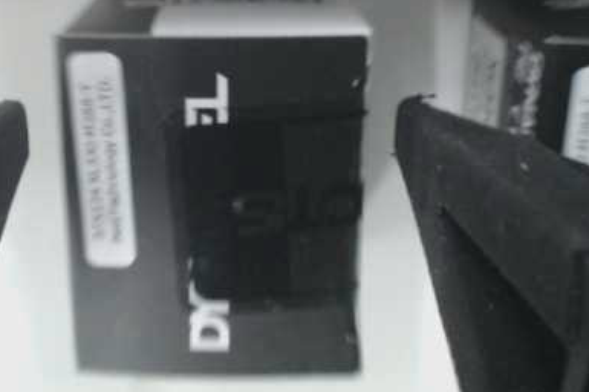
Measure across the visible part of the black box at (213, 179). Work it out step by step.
True size: about 4.5 cm
Opposite edges: (68, 179), (360, 179)
Apparent size = 360 - 68 = 292 px
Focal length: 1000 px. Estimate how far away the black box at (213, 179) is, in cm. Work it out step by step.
Distance from the camera = focal length * true size / apparent size = 1000 * 4.5 / 292 = 15.4 cm
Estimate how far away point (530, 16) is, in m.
0.16
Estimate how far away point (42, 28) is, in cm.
20.4
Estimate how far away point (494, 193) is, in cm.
11.2
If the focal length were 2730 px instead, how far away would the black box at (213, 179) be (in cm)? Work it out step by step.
Distance from the camera = focal length * true size / apparent size = 2730 * 4.5 / 292 = 42.1 cm
